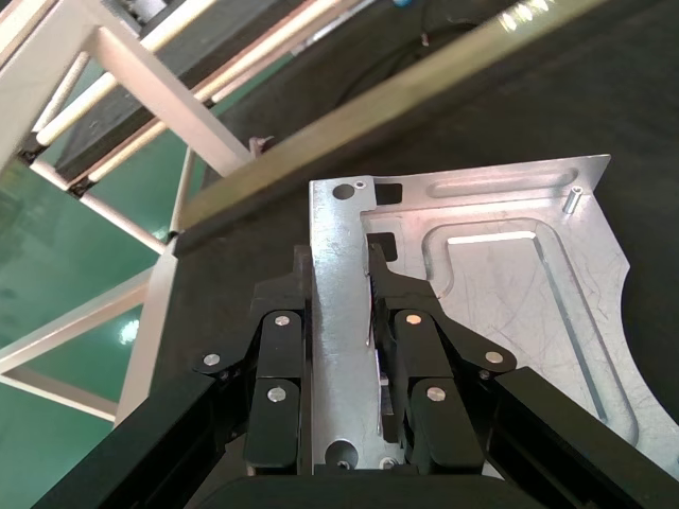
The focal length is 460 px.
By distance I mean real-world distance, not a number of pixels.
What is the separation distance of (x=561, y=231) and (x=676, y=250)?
52 millimetres

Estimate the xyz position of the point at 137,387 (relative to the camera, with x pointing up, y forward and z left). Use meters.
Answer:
(-0.108, 0.360, 0.163)

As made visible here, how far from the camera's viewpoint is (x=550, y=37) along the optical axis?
318 mm

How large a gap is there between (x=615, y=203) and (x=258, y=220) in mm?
255

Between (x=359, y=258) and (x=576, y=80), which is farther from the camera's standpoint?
(x=576, y=80)

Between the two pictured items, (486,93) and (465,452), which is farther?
(486,93)

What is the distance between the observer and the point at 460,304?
0.18 m

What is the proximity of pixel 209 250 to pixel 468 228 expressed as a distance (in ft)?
0.86

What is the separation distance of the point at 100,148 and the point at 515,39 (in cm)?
60.8

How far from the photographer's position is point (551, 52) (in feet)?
1.02

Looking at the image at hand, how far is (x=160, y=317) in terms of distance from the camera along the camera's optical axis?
39.0 centimetres

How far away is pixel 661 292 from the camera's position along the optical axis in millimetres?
200

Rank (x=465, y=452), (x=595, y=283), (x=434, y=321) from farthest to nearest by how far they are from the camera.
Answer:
1. (x=595, y=283)
2. (x=434, y=321)
3. (x=465, y=452)

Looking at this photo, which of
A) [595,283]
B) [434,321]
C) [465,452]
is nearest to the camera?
[465,452]

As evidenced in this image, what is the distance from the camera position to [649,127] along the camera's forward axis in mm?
244

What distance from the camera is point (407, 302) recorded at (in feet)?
0.43

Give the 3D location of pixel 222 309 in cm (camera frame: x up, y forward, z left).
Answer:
(-4.2, 35.2, 9.1)

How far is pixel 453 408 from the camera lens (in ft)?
0.30

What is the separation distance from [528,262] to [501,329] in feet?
0.11

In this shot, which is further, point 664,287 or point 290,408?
point 664,287

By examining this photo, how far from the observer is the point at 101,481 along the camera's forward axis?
0.07 m

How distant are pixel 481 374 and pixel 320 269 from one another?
0.07 meters

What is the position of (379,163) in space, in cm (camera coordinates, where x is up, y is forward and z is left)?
(6.5, 33.7, -2.8)
